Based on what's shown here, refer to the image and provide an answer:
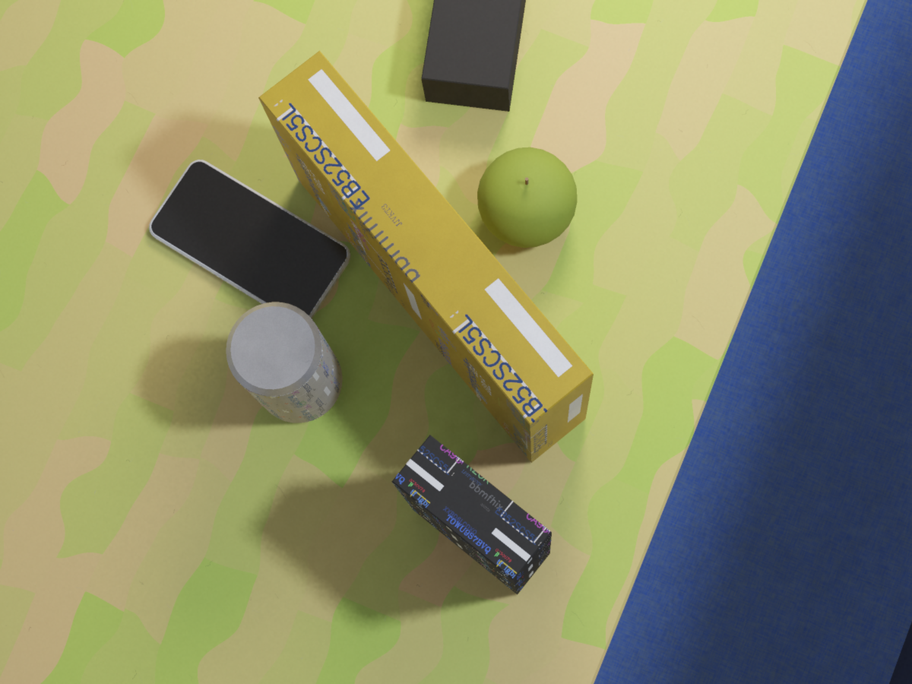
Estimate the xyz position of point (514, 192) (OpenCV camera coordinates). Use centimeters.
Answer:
(4.2, -10.9, 112.3)

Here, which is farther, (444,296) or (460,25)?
(460,25)

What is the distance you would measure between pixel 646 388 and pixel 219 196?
1.184 feet

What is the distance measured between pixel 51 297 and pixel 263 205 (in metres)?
0.179

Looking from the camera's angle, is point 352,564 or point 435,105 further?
point 435,105

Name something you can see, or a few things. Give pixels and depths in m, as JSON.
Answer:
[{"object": "can", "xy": [284, 362], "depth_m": 1.050}, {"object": "box", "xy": [473, 514], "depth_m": 0.970}]

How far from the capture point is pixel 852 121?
6.672ft

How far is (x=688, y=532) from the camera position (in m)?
1.931

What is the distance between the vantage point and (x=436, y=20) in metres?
1.175

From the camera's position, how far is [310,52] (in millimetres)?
1228

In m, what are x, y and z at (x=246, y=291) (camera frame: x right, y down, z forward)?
(-0.160, -0.039, 1.180)

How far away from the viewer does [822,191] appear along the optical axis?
2.016 m

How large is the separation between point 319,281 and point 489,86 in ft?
0.643

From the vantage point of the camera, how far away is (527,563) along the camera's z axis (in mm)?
962

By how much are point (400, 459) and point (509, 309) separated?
21.0 cm

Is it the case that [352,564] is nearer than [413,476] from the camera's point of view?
No

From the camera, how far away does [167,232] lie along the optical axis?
119.3cm

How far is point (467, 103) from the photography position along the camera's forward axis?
1.204m
